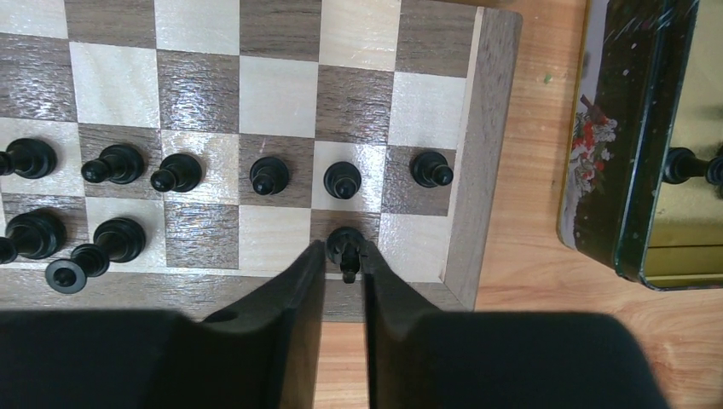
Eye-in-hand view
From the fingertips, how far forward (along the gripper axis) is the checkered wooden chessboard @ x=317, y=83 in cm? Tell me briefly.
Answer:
Around 5.0 centimeters to go.
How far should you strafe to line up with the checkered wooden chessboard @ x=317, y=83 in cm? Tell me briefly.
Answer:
Probably 1.0 centimeters left.
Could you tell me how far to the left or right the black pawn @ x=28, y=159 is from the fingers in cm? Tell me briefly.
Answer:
Just about 11.7 centimeters left.
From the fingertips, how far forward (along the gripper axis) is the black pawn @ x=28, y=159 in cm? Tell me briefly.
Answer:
About 1.7 centimeters along the axis.
